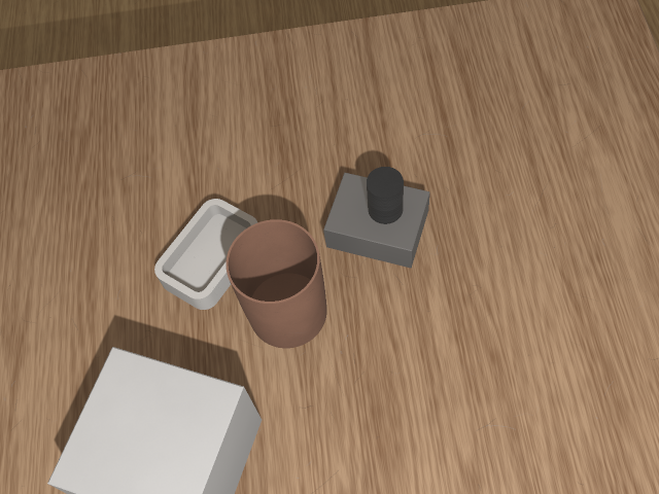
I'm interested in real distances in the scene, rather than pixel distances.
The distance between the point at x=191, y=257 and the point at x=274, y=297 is 2.7 inches.
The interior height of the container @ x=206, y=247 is 0.5 inches.
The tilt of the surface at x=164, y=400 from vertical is 90°.
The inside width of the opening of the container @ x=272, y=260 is 2.1 inches.
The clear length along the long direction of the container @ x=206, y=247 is 2.4 inches.
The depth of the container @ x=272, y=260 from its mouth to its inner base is 2.7 inches.
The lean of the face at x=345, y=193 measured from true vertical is 90°.
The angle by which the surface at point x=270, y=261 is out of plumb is 1°.
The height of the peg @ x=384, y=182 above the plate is 1.3 inches.
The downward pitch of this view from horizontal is 62°.
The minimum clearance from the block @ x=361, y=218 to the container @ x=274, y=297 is 1.1 inches.
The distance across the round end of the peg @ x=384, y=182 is 0.9 inches.
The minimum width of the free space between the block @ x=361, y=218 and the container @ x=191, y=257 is 1.8 inches.
